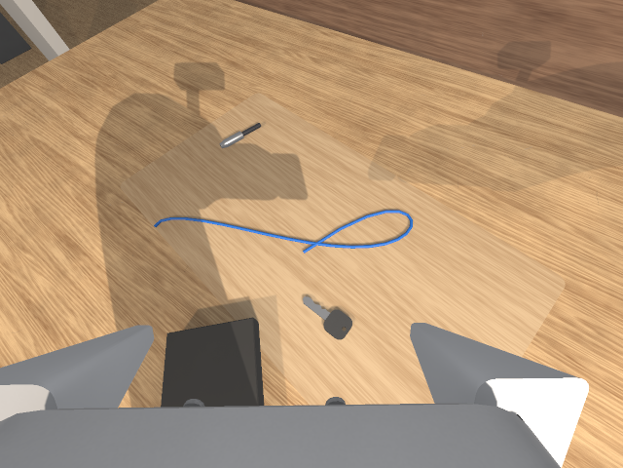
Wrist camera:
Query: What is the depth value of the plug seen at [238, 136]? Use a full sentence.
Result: The distance between the lens and the plug seen at [238, 136] is 396 mm.
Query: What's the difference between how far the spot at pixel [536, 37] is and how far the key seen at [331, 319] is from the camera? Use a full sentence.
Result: The depth gap between the key seen at [331, 319] and the farther spot at pixel [536, 37] is 201 mm.
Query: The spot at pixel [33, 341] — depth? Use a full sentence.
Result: The spot at pixel [33, 341] has a depth from the camera of 288 mm.
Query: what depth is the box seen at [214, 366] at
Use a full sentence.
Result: The image puts the box seen at [214, 366] at a depth of 243 mm.
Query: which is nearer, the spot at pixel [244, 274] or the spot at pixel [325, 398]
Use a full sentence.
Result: Out of the spot at pixel [244, 274] and the spot at pixel [325, 398], closest to the camera is the spot at pixel [325, 398].
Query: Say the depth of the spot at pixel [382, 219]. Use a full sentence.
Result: Along the camera's viewing axis, the spot at pixel [382, 219] is 324 mm out.
